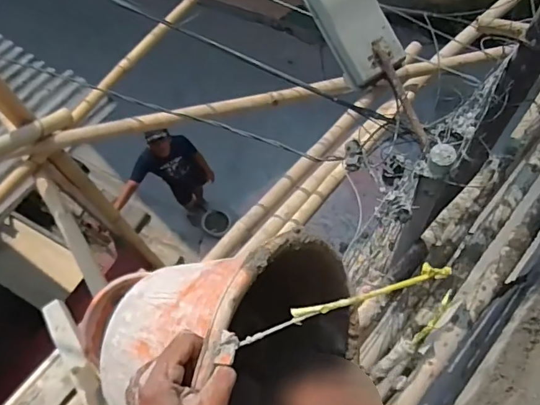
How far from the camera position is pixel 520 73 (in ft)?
3.861

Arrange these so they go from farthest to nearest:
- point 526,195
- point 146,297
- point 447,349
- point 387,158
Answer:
point 526,195, point 447,349, point 387,158, point 146,297

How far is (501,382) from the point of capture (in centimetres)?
118.7

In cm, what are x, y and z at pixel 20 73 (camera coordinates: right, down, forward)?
(-106.1, -55.1, 203.9)

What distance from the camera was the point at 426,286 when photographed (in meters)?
1.320

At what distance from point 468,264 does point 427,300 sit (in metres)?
0.167

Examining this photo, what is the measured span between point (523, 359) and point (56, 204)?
1.467 meters

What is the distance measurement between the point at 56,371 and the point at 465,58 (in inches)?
61.62

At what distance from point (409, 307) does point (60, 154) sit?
136.6 centimetres

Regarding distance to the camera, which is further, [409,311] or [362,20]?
[409,311]

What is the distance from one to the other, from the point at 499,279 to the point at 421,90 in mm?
745

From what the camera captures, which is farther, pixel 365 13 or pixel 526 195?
pixel 526 195

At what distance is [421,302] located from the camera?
130.8 centimetres

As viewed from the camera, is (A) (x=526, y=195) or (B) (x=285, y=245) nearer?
(B) (x=285, y=245)

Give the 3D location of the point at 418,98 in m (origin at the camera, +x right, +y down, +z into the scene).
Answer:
(0.556, -0.388, 1.723)

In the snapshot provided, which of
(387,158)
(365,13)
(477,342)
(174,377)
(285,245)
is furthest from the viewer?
(477,342)

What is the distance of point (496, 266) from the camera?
1.322 metres

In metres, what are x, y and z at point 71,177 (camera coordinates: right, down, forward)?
(-0.803, -0.104, 1.941)

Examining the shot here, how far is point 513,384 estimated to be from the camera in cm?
114.9

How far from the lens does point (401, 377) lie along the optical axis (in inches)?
49.52

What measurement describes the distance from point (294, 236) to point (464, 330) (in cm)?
98.5

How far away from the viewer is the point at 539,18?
3.494 feet

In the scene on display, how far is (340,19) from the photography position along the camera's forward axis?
1.016 metres
